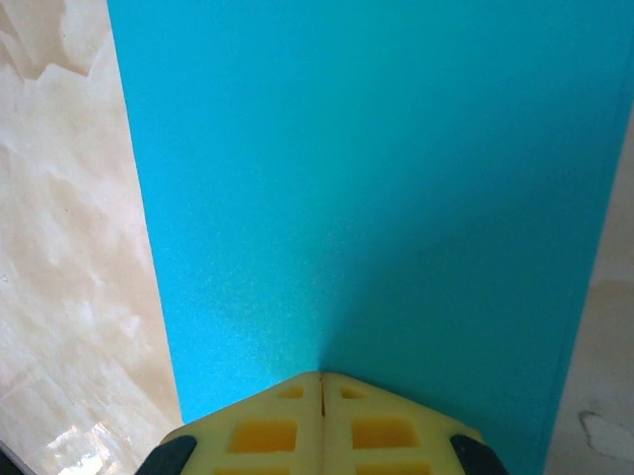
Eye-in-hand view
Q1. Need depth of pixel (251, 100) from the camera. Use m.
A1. 0.077 m

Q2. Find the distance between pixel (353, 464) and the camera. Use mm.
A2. 57 mm

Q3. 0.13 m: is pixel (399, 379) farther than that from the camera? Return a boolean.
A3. False

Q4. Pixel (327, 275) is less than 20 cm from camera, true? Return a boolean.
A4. True

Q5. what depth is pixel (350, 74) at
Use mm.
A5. 65 mm

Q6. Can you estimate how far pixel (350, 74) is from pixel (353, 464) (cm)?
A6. 6.0 cm

